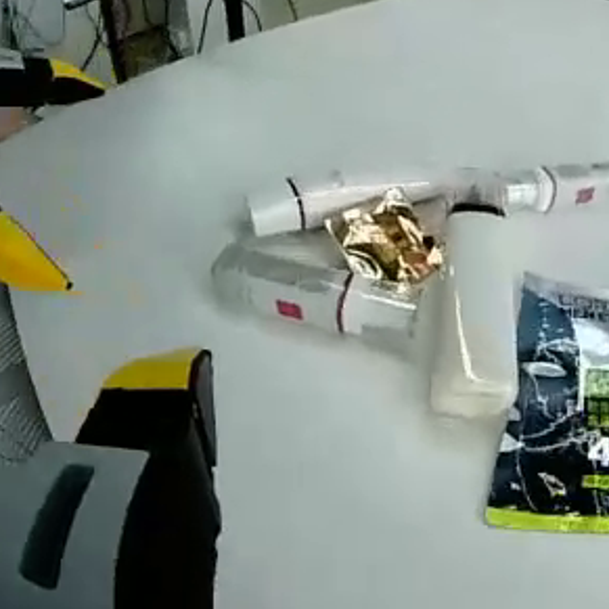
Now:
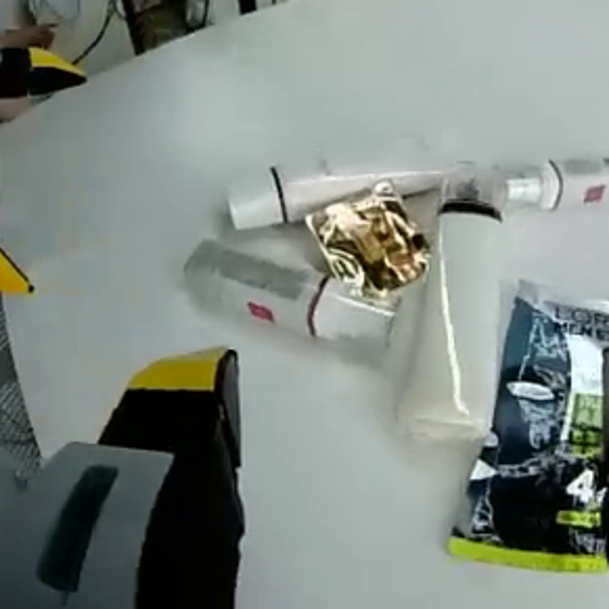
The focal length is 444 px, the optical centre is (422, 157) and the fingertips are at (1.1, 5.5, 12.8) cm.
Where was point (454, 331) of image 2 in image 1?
[473, 321]
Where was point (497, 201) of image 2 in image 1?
[499, 203]
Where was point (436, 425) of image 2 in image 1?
[465, 405]
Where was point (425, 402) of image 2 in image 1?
[453, 385]
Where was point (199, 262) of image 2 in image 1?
[227, 263]
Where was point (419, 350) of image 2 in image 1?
[442, 339]
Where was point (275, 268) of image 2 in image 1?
[301, 267]
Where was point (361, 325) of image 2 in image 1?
[385, 318]
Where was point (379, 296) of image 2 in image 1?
[398, 291]
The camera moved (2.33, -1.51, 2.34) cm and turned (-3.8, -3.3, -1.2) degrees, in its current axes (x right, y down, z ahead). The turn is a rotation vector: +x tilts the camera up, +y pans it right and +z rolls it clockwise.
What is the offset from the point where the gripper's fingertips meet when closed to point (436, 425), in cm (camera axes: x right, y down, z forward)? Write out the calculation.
In image 1: (465, 405)
Lens distortion: too large to triangulate
Depth ≈ 16.2 cm
Right of the camera ≈ 0.6 cm
Down from the camera ≈ 11.3 cm
Offset = (right, down, depth) − fingertips = (0.6, 11.3, 16.2) − (1.1, 5.5, 12.8) = (-0.5, 5.8, 3.4) cm
Would closing now pinch that exact spot? no
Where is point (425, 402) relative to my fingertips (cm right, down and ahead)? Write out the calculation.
In image 1: (453, 385)
Lens distortion: too large to triangulate
Depth ≈ 16.5 cm
Right of the camera ≈ 0.1 cm
Down from the camera ≈ 10.2 cm
Offset = (right, down, depth) − fingertips = (0.1, 10.2, 16.5) − (1.1, 5.5, 12.8) = (-1.0, 4.7, 3.7) cm
Would closing now pinch that exact spot? no
